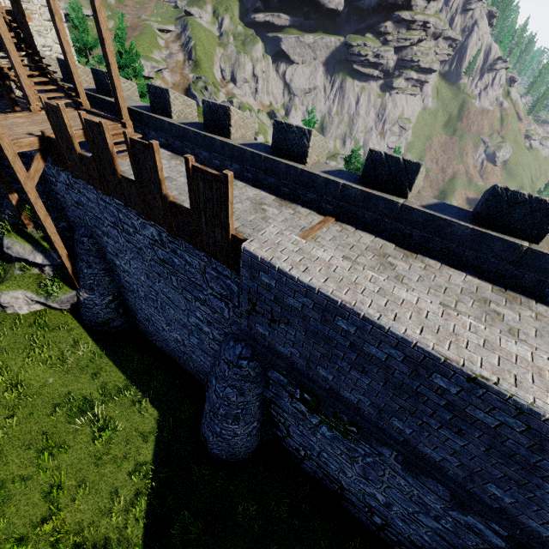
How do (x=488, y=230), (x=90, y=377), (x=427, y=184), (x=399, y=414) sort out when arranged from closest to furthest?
(x=399, y=414)
(x=488, y=230)
(x=90, y=377)
(x=427, y=184)

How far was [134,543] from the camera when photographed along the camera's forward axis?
8.00m

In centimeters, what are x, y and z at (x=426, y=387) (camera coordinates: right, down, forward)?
(220, 163, 397)

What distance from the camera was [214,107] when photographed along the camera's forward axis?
903cm

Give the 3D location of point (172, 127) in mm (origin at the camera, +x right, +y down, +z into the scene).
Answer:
(-3801, -5502, 10266)

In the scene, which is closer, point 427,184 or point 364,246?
point 364,246

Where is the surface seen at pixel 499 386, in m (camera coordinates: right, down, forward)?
(2.72, 1.35, 3.31)

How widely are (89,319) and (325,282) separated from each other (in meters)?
12.7

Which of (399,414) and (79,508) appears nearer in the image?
(399,414)

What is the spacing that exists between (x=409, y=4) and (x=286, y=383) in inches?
3640

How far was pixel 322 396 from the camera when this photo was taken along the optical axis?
5949 millimetres

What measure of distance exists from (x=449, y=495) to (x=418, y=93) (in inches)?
3879

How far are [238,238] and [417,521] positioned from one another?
27.5ft

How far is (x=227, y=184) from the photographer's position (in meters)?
4.92

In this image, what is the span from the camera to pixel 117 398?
35.4 ft

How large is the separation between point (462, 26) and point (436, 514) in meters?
116

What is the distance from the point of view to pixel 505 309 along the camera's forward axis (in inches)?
230

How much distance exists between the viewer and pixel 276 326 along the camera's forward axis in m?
5.55

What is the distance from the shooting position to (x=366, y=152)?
7669 cm

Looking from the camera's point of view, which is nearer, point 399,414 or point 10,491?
point 399,414

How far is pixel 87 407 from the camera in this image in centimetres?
1041

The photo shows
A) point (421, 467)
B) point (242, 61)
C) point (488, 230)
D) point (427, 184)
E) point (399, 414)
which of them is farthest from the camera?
point (427, 184)

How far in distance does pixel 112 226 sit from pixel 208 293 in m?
4.61
